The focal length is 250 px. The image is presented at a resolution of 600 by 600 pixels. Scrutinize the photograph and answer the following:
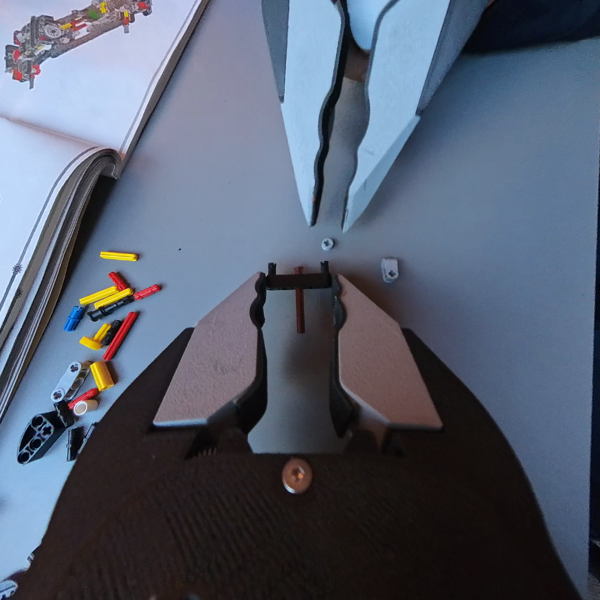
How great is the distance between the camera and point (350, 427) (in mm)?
74

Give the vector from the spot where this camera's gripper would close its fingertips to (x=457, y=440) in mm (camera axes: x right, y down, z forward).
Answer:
(38, 48, -93)

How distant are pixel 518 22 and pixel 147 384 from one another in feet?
1.080

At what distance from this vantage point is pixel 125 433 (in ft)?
0.198

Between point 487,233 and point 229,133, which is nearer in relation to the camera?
point 487,233

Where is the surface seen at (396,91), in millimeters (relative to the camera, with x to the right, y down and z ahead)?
(43, -94, 113)

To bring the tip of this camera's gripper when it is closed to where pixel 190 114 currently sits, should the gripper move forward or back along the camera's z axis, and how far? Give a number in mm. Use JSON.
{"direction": "forward", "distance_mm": 44}

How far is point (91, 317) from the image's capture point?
153 millimetres

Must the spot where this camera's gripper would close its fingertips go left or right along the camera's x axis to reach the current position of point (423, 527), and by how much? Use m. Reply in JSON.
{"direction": "right", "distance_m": 0.021}

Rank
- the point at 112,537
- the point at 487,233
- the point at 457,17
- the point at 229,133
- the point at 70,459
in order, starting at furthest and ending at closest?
the point at 229,133 > the point at 487,233 > the point at 70,459 > the point at 457,17 > the point at 112,537

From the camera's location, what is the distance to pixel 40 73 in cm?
20.0

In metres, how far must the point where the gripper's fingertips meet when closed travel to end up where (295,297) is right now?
0.017

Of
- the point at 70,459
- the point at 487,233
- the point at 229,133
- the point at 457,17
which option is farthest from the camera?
the point at 229,133

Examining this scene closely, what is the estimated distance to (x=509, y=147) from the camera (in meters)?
0.185

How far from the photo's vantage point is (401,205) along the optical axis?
0.577 feet

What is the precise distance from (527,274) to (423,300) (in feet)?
0.232

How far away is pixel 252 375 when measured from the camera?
0.246 ft

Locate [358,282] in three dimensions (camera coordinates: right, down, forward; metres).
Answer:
(0.038, -0.011, 0.164)

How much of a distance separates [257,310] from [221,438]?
0.182 feet

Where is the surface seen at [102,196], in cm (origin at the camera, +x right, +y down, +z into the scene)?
(-14.1, -7.4, 18.0)

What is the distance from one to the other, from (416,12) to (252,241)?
5.11 inches

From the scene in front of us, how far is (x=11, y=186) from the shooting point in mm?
158

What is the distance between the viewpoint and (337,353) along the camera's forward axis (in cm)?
8.3

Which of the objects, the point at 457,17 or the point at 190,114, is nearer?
the point at 457,17

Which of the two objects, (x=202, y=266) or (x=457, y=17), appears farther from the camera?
(x=202, y=266)

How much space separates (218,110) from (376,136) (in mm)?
143

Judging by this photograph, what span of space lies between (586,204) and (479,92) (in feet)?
0.375
